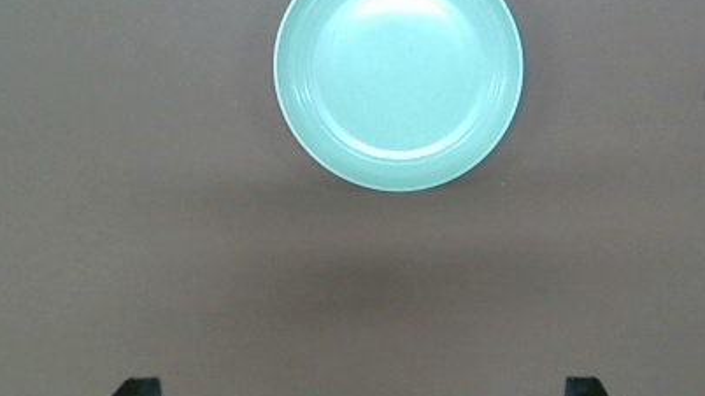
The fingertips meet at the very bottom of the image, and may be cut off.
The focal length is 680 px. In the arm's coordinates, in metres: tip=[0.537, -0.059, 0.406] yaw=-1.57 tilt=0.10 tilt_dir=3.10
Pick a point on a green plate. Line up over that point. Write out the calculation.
Green plate: pixel (397, 44)
Going straight down, the gripper lands at: (398, 119)
Error right in the picture ≈ 0.001 m
Error up in the picture ≈ 0.061 m
Picture right, in the arm's axes = (cos(yaw), sin(yaw)) = (cos(-1.57), sin(-1.57)) = (0.001, -1.000)
Picture up, in the arm's axes = (-sin(yaw), cos(yaw)) = (1.000, 0.001)
Move = error right · picture right + error up · picture up = 0.001 · (0.001, -1.000) + 0.061 · (1.000, 0.001) = (0.061, -0.001) m
Target = tip + move = (0.537, -0.059) + (0.061, -0.001) = (0.598, -0.060) m
Length of the move = √(0.061² + (-0.001)²) = 0.061 m
Already lined up (within 0.02 m)? 0.061 ≥ 0.02, so no
